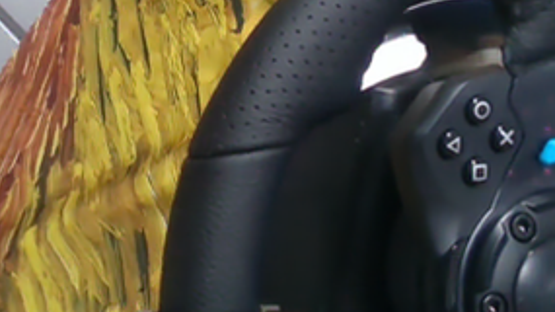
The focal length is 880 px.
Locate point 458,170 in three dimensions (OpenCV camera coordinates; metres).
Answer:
(0.061, 0.005, 0.303)

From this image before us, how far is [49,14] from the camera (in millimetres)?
618

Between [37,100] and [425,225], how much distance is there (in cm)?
38.6

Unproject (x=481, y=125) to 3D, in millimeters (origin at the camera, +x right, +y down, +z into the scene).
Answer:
(69, -10, 302)

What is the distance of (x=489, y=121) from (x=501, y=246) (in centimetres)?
4.2

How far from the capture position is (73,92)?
60.3 centimetres

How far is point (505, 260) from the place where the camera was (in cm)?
30.6

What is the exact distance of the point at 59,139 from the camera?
1.983 feet

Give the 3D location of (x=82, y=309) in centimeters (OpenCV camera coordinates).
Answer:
(-12.9, 10.1, 58.4)

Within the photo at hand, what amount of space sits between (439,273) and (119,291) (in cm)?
31.2

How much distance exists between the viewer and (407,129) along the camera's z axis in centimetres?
30.5

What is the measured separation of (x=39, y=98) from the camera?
615mm

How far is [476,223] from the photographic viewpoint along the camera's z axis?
1.009ft

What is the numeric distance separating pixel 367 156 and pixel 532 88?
0.063m

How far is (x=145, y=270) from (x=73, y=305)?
6.1 centimetres

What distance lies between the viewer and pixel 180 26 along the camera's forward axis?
0.573 metres

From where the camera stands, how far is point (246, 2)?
0.554m
